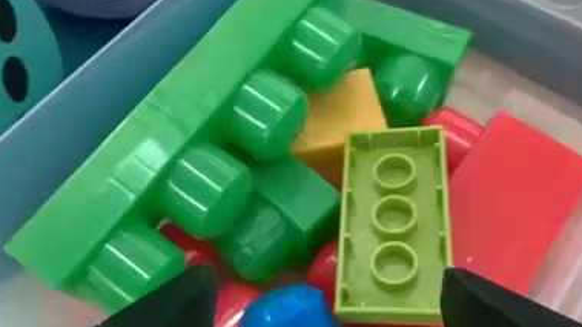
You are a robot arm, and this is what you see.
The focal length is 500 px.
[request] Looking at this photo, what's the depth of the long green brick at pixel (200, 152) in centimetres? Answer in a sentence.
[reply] That's 15.0cm.
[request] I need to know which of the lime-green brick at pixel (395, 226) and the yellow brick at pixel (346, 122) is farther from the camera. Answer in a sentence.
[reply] The yellow brick is farther.
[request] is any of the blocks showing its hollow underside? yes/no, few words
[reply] Yes, the lime-green one.
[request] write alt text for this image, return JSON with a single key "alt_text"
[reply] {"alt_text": "Close-up from a gripper camera of colorful plastic toy bricks piled in a bin, with dark gripper fingertips at the bottom edge"}
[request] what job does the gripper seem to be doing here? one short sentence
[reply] It seems to be picking toy building bricks out of a bin.
